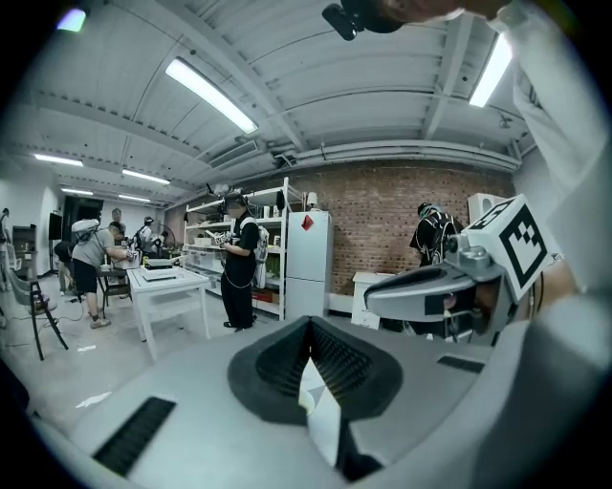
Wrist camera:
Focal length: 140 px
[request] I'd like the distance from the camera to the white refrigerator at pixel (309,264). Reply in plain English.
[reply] Close to 171 cm.
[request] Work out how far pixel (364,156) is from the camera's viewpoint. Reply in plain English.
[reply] 186 cm.
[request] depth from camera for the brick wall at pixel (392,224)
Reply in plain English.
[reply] The depth is 188 cm.
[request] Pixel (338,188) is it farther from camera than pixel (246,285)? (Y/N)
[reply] Y.
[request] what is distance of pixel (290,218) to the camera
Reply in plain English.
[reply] About 181 cm.
